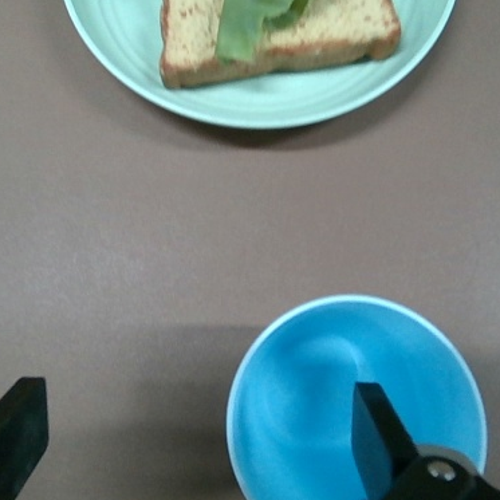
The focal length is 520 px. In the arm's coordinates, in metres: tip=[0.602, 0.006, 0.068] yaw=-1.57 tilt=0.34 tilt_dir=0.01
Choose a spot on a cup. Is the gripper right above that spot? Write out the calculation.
Cup: pixel (299, 373)
Spot straight below the gripper: (212, 392)
Gap right in the image ≈ 0.039 m
Gap up in the image ≈ 0.008 m
Image right, in the arm's axes = (cos(yaw), sin(yaw)) = (cos(-1.57), sin(-1.57)) = (0.001, -1.000)
Image up, in the arm's axes = (-sin(yaw), cos(yaw)) = (1.000, 0.001)
Move = gap right × image right + gap up × image up = 0.039 × (0.001, -1.000) + 0.008 × (1.000, 0.001) = (0.008, -0.039) m
New position = tip + move = (0.602, 0.006) + (0.008, -0.039) = (0.610, -0.033) m
Distance to move = √(0.008² + (-0.039)²) = 0.040 m
Lined up (within 0.02 m)? 0.040 ≥ 0.02, so no
